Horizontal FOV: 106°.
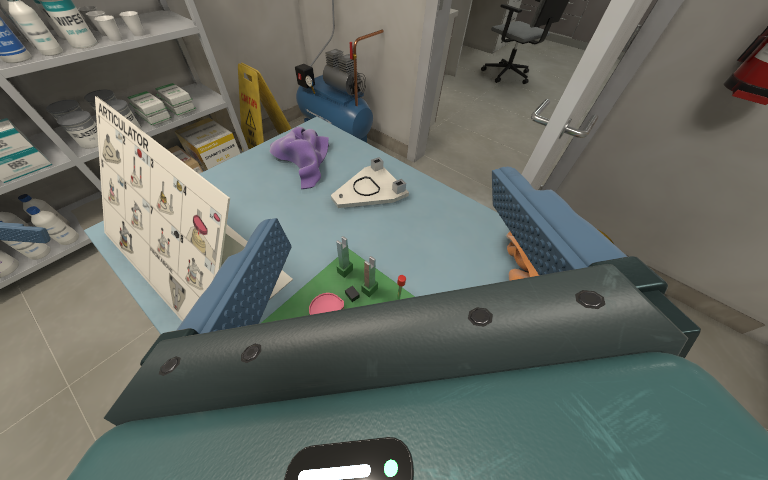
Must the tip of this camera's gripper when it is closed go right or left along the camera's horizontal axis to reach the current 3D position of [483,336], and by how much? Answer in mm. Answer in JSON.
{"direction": "right", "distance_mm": 19}

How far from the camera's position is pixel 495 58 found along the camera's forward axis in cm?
375.1

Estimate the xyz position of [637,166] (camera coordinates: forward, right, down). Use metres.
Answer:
(1.383, 1.210, -0.351)

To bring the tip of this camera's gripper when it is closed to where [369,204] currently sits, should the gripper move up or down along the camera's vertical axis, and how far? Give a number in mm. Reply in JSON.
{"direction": "up", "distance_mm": 78}

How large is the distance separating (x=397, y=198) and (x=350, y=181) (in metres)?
0.140

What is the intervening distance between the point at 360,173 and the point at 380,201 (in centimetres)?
12.0

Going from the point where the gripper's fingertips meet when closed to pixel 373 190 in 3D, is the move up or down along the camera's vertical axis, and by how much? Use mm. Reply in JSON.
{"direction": "up", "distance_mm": 117}

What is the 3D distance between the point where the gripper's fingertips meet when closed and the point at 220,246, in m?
0.360

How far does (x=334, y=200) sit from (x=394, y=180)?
0.179 metres

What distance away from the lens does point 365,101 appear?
6.856 ft

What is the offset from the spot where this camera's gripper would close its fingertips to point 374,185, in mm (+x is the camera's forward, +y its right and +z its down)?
(636, -26, -133)

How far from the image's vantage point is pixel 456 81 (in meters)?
3.268

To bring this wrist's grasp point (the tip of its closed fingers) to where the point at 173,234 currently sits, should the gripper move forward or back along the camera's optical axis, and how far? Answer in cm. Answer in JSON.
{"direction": "forward", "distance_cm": 33.8}

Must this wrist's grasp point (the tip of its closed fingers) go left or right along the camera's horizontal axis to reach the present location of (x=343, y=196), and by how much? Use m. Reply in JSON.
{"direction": "left", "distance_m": 0.105}

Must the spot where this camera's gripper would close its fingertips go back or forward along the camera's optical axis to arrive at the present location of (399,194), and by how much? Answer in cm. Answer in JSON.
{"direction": "forward", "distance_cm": 61.7}

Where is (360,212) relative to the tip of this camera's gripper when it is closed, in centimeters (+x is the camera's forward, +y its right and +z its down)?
(59.5, -6.0, -5.6)

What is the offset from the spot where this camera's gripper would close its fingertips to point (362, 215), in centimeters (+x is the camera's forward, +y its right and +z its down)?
(58.9, -5.5, -4.8)

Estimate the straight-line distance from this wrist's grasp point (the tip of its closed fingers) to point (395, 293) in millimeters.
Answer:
463

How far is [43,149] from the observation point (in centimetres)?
138.6

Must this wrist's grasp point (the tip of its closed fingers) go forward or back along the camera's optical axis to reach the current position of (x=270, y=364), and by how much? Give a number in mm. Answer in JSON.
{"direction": "back", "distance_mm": 91}
